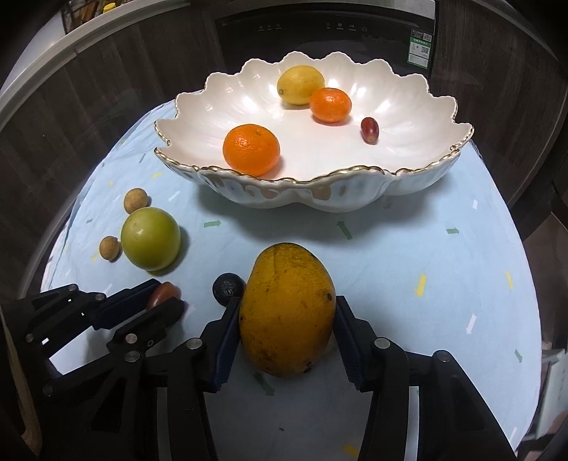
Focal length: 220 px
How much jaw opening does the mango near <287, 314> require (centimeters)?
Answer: about 4.6 centimeters
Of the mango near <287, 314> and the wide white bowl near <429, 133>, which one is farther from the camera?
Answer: the wide white bowl
